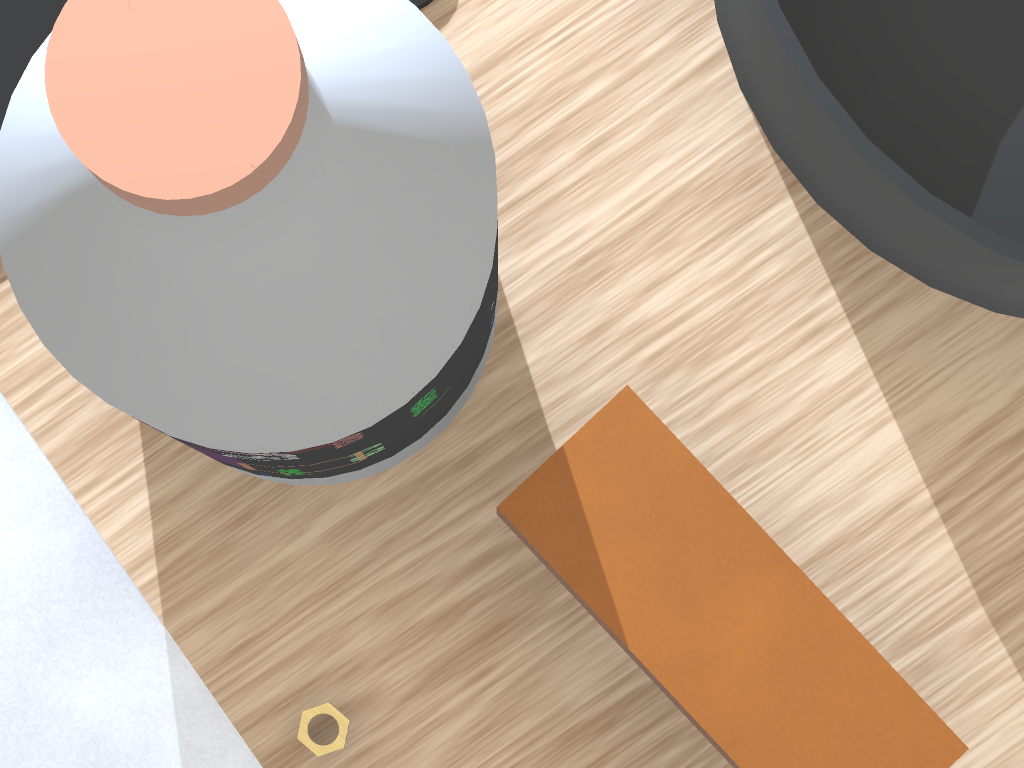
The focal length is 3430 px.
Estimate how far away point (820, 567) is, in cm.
69.9
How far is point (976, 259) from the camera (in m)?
0.628
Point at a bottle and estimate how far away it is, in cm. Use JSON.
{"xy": [257, 225], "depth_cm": 44.2}
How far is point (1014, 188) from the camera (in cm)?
70.0
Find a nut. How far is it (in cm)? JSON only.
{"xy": [310, 741], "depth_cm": 69.1}
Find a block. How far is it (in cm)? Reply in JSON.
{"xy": [715, 605], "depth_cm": 64.9}
